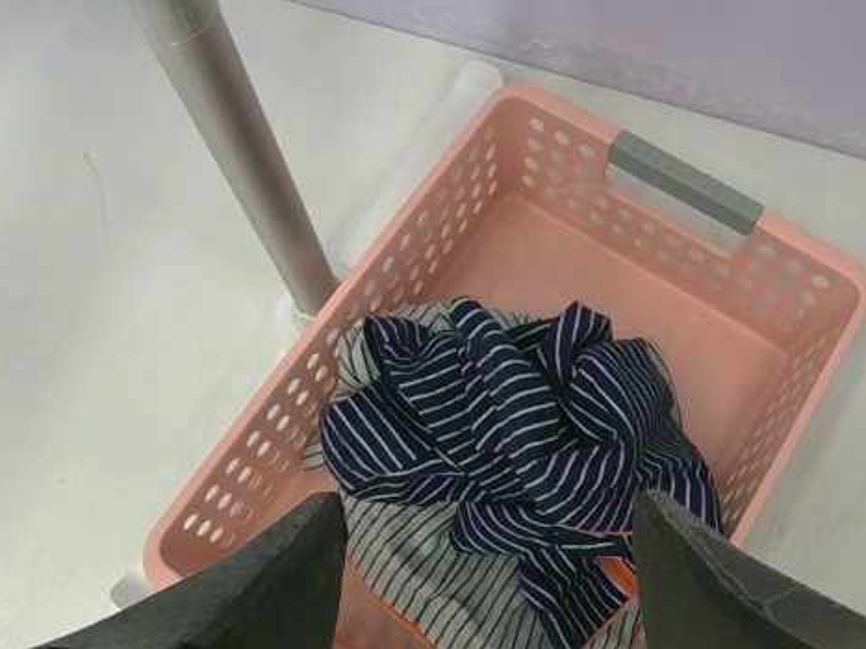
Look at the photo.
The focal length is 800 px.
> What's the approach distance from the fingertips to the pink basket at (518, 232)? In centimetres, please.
29.7 cm
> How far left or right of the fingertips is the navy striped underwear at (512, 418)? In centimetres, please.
0.8 cm right
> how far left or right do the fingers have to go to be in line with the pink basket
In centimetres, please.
1.5 cm right
